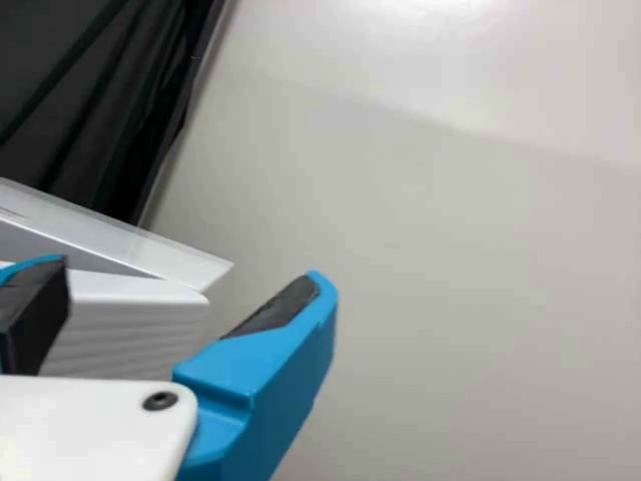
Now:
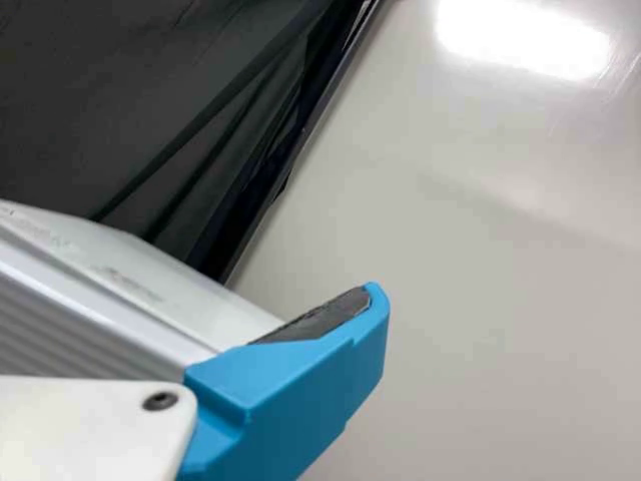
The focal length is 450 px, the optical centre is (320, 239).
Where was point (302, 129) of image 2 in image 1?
[192, 57]
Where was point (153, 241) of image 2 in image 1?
[50, 189]
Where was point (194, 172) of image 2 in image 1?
[81, 112]
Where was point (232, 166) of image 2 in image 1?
[123, 103]
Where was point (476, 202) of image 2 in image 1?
[369, 115]
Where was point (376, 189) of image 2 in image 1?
[275, 114]
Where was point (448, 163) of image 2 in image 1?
[340, 79]
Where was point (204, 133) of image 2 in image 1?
[84, 68]
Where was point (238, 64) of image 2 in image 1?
out of view
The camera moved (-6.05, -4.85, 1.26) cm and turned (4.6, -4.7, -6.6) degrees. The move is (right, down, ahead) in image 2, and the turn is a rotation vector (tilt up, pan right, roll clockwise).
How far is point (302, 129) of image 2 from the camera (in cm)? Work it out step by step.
Same point in image 1: (192, 57)
Lens distortion: small
Corrected for the turn = (192, 57) rotated by (-4.6, 4.7, 6.6) degrees = (253, 90)
Parallax in x = 253 - 302 = -49 px
Pixels from centre = 253 - 320 = -67 px
Depth = (focal length * move right - pixels from centre * move ahead) / parallax = (450 * (-6.05) - (-67) * 1.26) / (-49) = (-2722.5 - (-84.42)) / (-49) = -2638.08 / (-49) = 53.8 cm
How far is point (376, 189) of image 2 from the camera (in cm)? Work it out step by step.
Same point in image 1: (275, 114)
Lens distortion: small
Corrected for the turn = (275, 114) rotated by (-4.6, 4.7, 6.6) degrees = (325, 150)
Parallax in x = 325 - 376 = -51 px
Pixels from centre = 325 - 320 = 5 px
Depth = (focal length * move right - pixels from centre * move ahead) / parallax = (450 * (-6.05) - 5 * 1.26) / (-51) = (-2722.5 - 6.3) / (-51) = -2728.8 / (-51) = 53.5 cm
